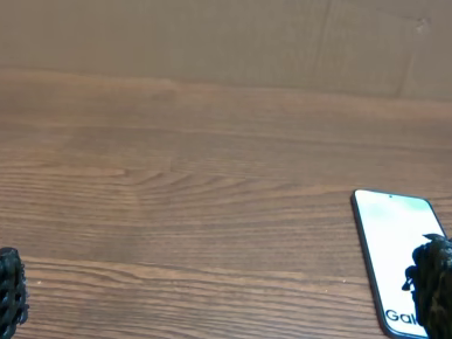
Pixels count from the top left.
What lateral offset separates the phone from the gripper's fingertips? The lateral shift required before the jaws line up with the phone is 177 millimetres to the right.
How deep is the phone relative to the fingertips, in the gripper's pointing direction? For the fingertips to be even with the phone, the arm must advance 215 millimetres.
